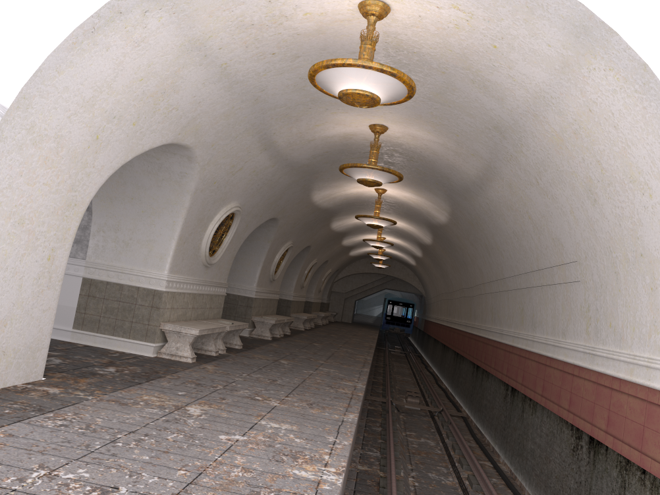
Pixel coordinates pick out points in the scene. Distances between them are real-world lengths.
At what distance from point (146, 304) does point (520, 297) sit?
6159mm

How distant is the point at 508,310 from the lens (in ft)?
36.3

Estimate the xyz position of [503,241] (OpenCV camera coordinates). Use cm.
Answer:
(306, -10, 1029)

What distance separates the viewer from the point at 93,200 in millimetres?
8718

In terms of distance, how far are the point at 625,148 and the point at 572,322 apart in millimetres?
2989

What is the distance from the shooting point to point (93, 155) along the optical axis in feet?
18.8

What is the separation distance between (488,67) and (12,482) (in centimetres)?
522

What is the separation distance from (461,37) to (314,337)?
1332 centimetres

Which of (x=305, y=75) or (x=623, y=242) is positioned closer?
(x=623, y=242)

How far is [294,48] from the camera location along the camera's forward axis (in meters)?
6.30

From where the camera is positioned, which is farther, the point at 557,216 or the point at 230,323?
the point at 230,323

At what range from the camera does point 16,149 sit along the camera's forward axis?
471 cm

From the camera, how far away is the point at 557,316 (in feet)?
25.9

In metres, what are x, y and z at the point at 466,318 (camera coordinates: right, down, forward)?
(3.89, 2.02, 16.70)

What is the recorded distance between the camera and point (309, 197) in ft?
44.2

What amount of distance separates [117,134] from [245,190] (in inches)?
172

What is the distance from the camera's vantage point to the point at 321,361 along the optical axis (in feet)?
38.3

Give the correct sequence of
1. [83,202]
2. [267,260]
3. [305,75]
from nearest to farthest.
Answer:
[83,202] → [305,75] → [267,260]

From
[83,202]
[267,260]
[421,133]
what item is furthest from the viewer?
[267,260]

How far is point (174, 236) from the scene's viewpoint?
8.66m

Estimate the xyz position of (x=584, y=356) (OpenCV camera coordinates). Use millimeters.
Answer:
(2909, 1242, 6675)

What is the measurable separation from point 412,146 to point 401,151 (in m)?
0.52

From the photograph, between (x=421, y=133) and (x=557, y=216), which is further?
(x=421, y=133)
